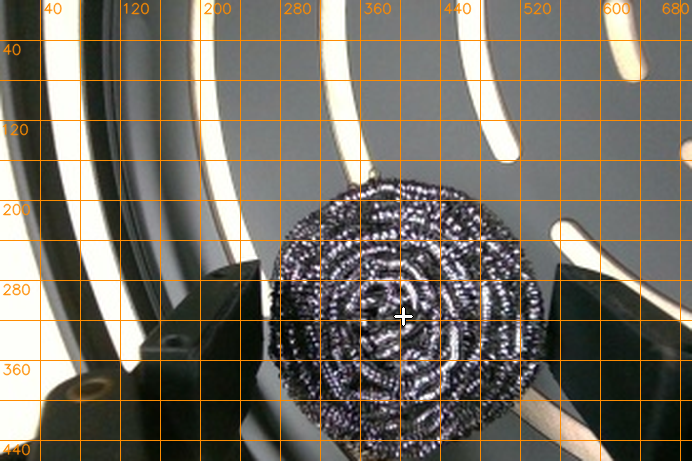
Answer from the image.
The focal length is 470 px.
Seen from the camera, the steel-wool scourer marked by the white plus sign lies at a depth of 7.7 cm.
